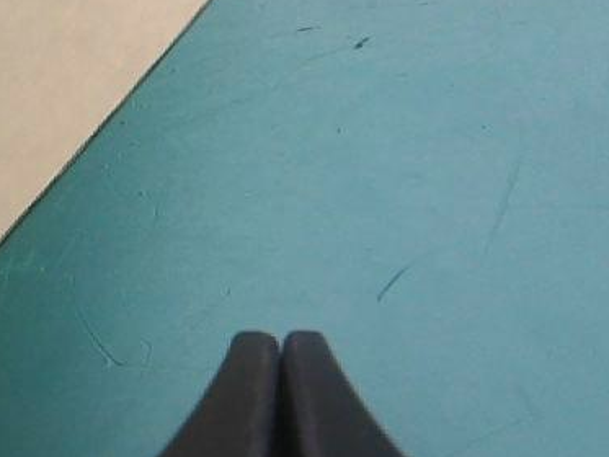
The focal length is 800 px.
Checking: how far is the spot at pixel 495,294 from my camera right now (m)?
Roughly 0.228 m from the viewpoint.
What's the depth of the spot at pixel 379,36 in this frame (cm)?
About 25.5 cm from the camera.
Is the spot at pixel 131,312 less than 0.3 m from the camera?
Yes.
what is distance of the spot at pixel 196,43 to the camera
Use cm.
The depth is 25.2 cm.
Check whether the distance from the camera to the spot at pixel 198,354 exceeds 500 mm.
No.
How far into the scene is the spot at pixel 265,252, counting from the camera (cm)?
It's about 23.1 cm away.
